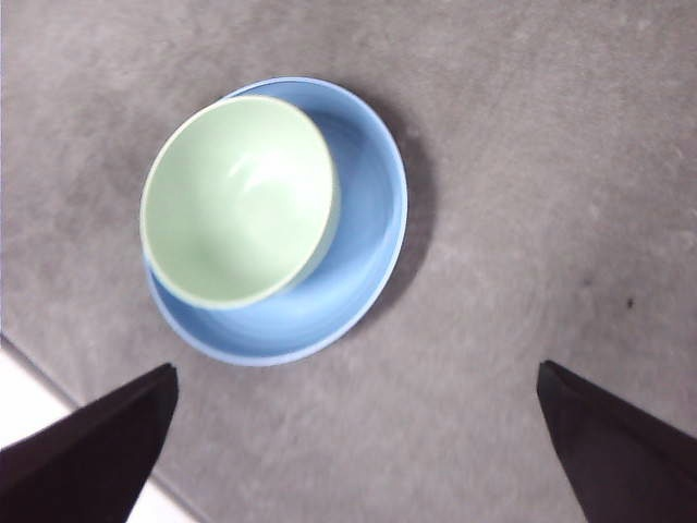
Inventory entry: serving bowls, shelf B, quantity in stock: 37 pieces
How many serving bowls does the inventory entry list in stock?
37 pieces
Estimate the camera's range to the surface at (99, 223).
41.3 centimeters
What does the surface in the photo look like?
It is a flat, mottled grey surface.
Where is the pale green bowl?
The pale green bowl is sitting in the blue dish.
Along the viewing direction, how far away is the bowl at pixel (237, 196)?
35.6 centimeters
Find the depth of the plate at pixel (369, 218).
32.7 centimeters
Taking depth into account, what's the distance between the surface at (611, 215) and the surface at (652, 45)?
10.6 centimeters
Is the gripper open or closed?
The gripper is open, with its two dark fingers wide apart.
